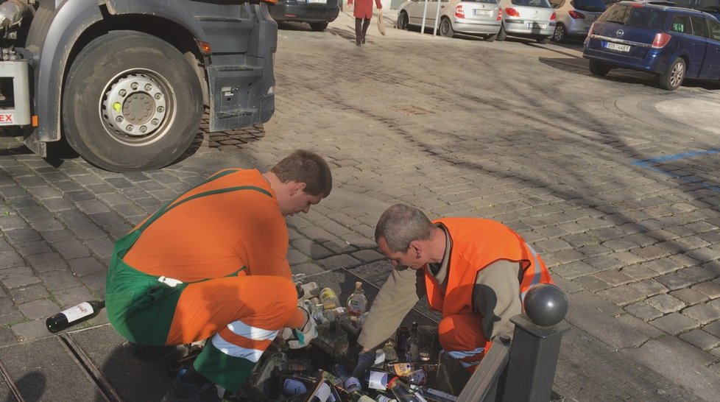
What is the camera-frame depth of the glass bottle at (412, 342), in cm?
405.5
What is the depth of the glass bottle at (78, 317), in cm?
392.8
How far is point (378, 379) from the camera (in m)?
3.559
